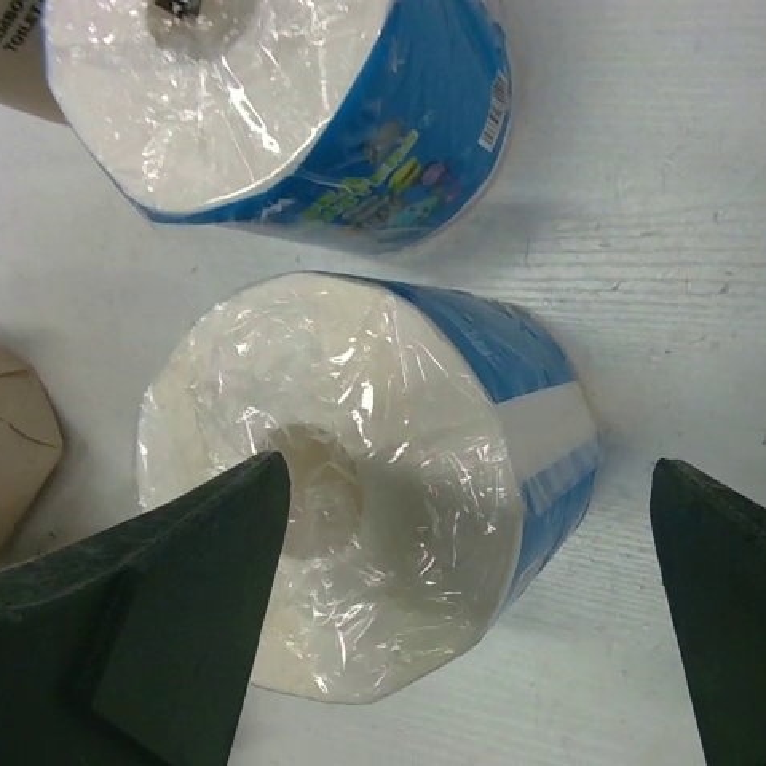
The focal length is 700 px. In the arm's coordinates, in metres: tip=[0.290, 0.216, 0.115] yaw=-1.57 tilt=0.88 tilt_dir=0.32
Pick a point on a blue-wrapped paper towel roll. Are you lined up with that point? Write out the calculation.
Blue-wrapped paper towel roll: pixel (404, 383)
Going straight down, the gripper lands at: (477, 462)
Error right in the picture ≈ -0.018 m
Error up in the picture ≈ 0.018 m
Picture right, in the arm's axes = (cos(yaw), sin(yaw)) = (cos(-1.57), sin(-1.57)) = (0.001, -1.000)
Picture up, in the arm's axes = (-sin(yaw), cos(yaw)) = (1.000, 0.001)
Move = error right × picture right + error up × picture up = -0.018 × (0.001, -1.000) + 0.018 × (1.000, 0.001) = (0.018, 0.018) m
Target = tip + move = (0.290, 0.216) + (0.018, 0.018) = (0.308, 0.234) m
Distance to move = √(0.018² + 0.018²) = 0.025 m
Lined up (within 0.02 m)? 0.025 ≥ 0.02, so no
